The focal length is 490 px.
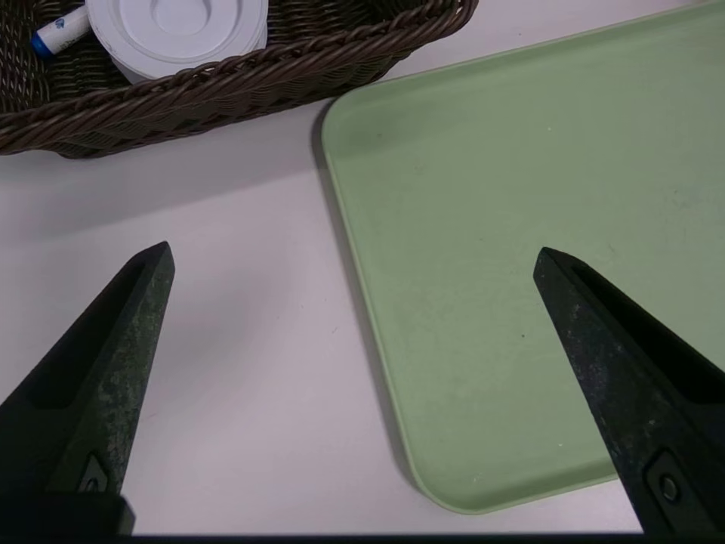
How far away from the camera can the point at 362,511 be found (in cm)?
28.2

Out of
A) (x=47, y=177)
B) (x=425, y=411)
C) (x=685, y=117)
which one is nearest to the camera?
(x=425, y=411)

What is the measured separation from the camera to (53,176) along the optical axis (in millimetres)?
316

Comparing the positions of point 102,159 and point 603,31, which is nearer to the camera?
point 102,159

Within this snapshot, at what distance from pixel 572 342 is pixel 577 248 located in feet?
0.748

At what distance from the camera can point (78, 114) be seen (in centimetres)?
22.0

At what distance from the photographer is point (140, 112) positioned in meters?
0.227

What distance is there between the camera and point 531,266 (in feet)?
1.038

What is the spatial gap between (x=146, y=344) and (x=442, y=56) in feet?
1.040

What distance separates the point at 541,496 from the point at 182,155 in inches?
12.09

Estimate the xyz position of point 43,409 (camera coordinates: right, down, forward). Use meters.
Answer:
(-0.048, 0.021, 0.068)

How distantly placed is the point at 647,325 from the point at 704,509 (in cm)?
3.4

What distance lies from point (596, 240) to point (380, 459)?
0.192 metres

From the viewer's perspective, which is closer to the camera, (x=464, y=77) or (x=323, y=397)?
(x=323, y=397)

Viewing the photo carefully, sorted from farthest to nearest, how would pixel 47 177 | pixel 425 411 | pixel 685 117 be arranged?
pixel 685 117 → pixel 47 177 → pixel 425 411

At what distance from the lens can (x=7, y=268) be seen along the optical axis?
0.987ft

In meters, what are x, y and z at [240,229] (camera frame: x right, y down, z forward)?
(-0.081, -0.028, 0.314)

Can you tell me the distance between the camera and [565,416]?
0.298 m

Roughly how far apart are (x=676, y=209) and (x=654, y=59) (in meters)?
0.108

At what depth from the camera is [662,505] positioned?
0.084 m

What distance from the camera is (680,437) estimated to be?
0.258ft

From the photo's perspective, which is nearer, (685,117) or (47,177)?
(47,177)

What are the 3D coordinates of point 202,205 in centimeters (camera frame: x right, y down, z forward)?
(-10.7, -4.4, 31.6)
